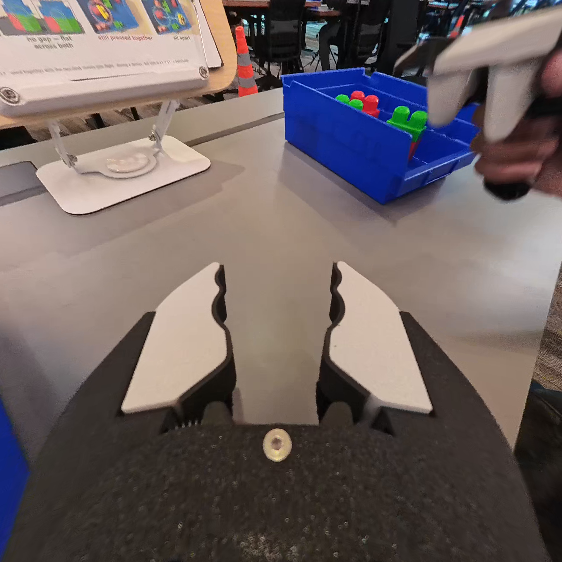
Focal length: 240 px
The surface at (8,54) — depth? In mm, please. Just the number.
203
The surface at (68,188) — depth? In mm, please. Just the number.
340
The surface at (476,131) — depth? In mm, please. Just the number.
381
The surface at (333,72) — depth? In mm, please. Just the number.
460
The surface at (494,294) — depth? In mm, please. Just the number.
268
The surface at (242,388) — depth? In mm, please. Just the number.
192
